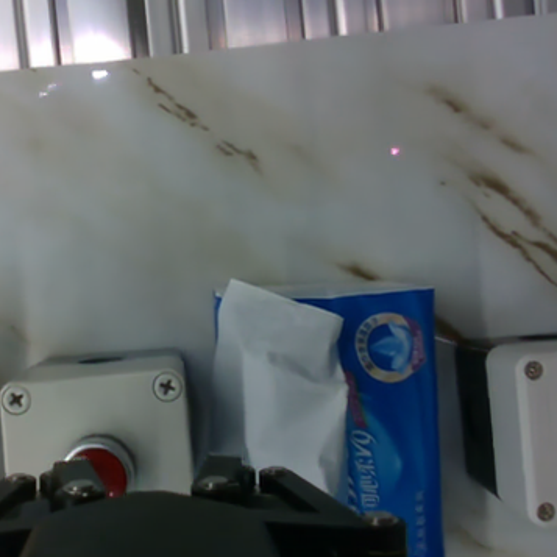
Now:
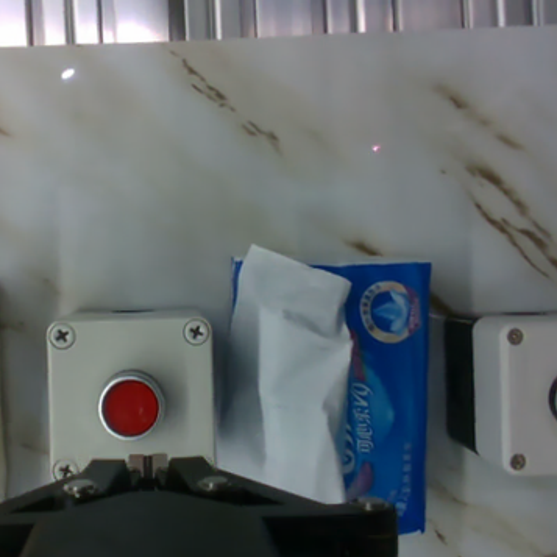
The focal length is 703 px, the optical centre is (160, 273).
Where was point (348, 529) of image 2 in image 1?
on the gripper
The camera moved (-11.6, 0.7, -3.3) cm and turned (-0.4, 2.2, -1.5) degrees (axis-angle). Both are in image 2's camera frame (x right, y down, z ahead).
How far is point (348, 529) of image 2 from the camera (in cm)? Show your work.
In image 1: it moves with the camera, so can't triangulate
Estimated depth ≈ 11.9 cm
